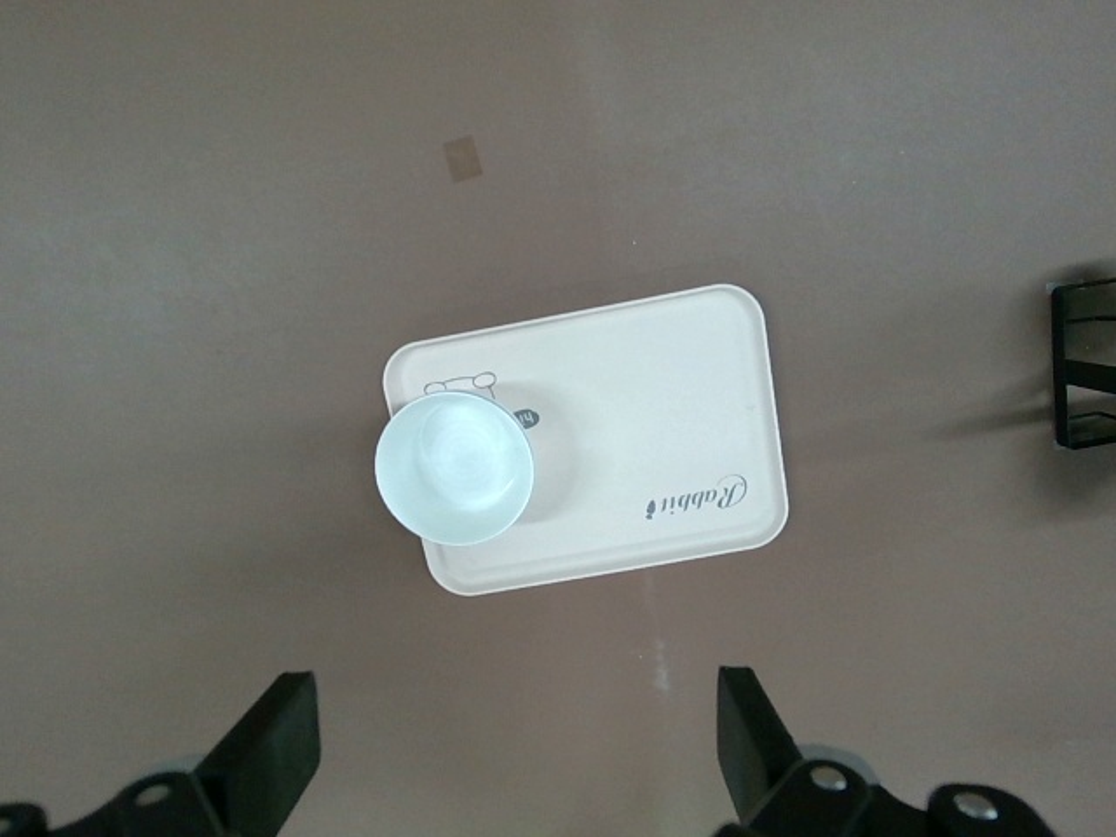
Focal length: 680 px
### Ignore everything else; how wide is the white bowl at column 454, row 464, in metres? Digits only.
0.118

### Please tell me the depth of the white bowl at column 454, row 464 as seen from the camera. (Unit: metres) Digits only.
0.548

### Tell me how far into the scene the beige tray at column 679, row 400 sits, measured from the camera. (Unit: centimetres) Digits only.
54.6

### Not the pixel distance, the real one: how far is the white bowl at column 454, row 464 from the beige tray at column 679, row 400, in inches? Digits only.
7.4

